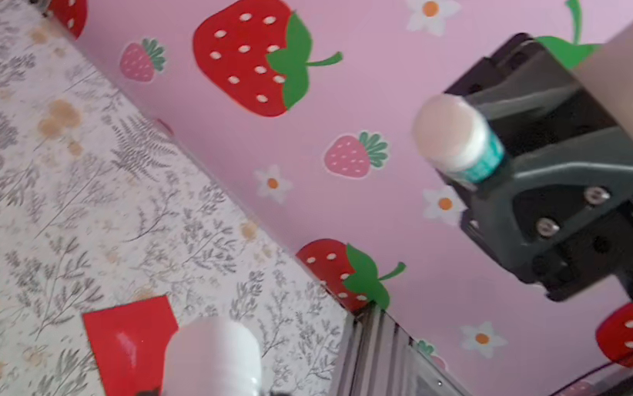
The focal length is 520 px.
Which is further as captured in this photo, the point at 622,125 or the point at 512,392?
the point at 512,392

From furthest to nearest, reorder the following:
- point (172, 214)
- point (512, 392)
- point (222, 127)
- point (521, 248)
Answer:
point (512, 392)
point (222, 127)
point (172, 214)
point (521, 248)

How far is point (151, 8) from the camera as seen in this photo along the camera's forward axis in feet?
2.36

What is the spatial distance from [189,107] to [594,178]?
25.82 inches

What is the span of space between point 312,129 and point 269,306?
23.6 centimetres

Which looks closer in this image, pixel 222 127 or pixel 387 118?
pixel 387 118

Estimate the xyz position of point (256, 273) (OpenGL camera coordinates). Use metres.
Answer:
(-0.084, -0.089, -0.694)

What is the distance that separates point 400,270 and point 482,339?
0.15 metres

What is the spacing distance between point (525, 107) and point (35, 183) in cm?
49.8

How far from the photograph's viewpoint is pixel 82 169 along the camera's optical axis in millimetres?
587

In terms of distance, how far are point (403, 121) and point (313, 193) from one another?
0.564 feet

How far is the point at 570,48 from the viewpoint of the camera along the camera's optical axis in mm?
629

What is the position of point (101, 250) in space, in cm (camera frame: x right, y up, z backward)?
(-23.7, -5.3, -54.6)

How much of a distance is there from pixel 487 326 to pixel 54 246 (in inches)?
23.92

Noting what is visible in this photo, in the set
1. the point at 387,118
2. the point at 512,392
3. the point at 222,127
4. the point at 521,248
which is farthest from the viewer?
the point at 512,392

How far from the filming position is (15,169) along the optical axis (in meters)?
0.52

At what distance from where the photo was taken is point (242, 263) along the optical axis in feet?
2.24

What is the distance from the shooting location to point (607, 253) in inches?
9.69

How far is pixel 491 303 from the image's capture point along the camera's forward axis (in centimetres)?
80.6

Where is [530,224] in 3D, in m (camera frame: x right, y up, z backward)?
(0.084, -0.008, -0.230)

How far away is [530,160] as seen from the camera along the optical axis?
0.20 m

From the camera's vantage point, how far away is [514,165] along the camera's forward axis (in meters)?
0.20

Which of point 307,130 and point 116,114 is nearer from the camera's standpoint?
point 116,114
